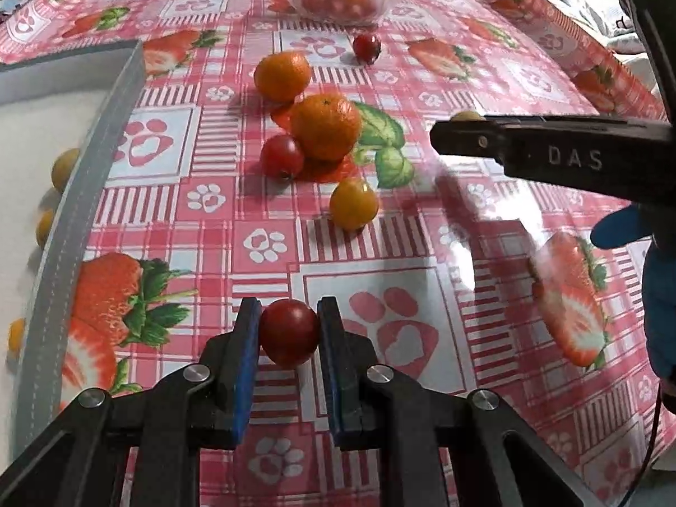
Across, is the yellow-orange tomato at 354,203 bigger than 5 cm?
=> no
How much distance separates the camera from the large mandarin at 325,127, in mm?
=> I'd estimate 173 mm.
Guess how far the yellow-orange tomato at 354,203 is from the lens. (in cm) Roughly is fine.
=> Depth: 16 cm.
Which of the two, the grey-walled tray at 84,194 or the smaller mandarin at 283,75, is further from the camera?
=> The smaller mandarin sits farther back.
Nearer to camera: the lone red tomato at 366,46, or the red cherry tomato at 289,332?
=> The red cherry tomato is closest.
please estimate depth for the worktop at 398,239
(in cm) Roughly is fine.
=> Approximately 17 cm.
